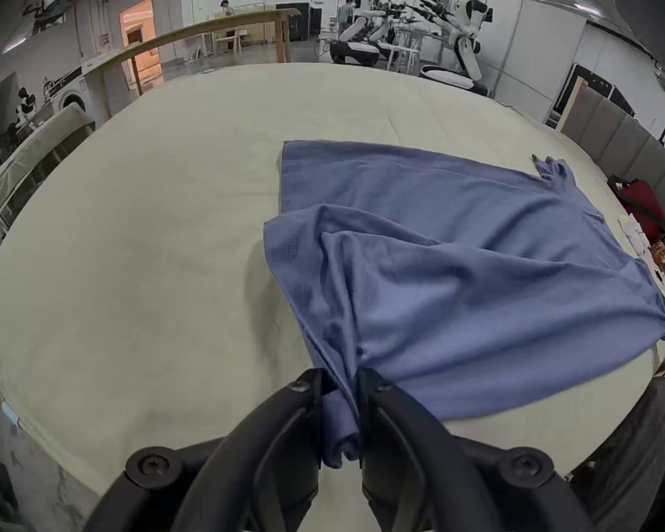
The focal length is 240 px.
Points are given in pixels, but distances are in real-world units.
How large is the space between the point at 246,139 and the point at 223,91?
0.370 m

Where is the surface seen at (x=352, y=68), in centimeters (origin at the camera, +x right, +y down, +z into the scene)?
(6.9, -72.2, 68.0)

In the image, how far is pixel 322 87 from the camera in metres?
0.475

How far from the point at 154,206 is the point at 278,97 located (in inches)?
14.16

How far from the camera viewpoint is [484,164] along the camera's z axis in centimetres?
29.5

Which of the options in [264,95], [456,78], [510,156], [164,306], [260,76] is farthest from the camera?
[456,78]

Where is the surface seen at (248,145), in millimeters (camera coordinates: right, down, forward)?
(-114, -161, 284)

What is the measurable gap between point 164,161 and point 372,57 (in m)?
3.682

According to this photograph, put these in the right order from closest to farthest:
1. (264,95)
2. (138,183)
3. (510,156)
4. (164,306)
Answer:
(164,306), (138,183), (510,156), (264,95)

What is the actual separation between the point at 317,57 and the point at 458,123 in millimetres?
4053

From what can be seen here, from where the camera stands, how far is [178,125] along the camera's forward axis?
0.353 meters

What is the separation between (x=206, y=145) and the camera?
0.954 ft

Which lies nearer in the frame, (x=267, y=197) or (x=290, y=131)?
(x=267, y=197)

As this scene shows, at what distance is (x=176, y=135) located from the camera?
32.2 cm

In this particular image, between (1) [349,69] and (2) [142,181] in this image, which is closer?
(2) [142,181]

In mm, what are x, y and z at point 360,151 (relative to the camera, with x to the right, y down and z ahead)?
(34, -141, 271)

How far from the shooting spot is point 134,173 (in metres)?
0.258

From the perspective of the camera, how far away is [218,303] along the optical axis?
16.0cm

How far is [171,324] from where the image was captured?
0.481 ft

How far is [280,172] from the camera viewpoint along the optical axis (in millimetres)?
247

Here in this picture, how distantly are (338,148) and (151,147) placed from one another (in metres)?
0.330

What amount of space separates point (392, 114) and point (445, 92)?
45.8 centimetres
